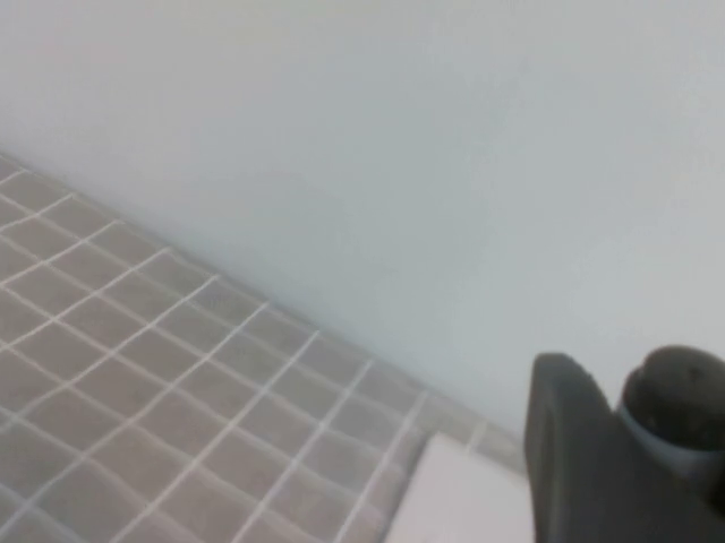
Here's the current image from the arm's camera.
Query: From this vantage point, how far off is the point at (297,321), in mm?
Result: 549 millimeters
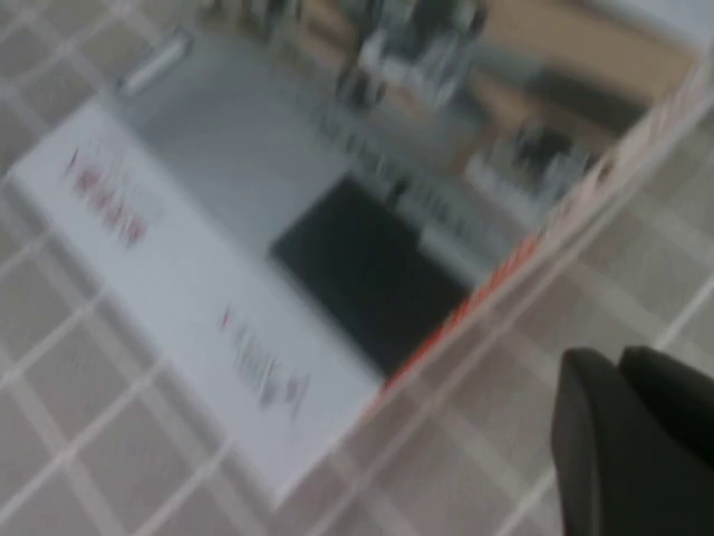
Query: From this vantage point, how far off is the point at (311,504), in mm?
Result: 259 millimeters
